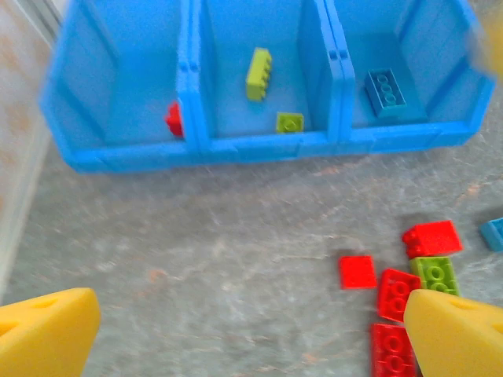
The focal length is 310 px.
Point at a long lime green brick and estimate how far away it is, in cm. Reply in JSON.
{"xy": [259, 74], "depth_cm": 40.7}
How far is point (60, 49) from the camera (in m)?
0.341
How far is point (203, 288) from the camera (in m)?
0.331
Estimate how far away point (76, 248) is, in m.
0.357
